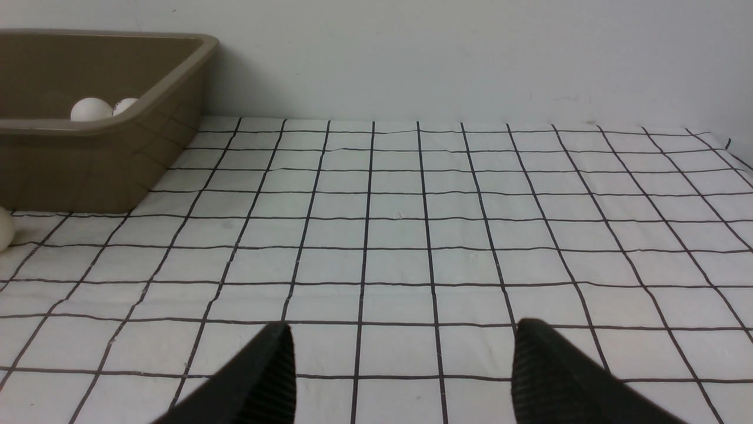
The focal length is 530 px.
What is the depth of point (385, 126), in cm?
58.2
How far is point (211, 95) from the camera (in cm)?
58.7
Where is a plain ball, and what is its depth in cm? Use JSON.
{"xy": [6, 219], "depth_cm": 38.7}
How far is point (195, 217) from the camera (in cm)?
43.6
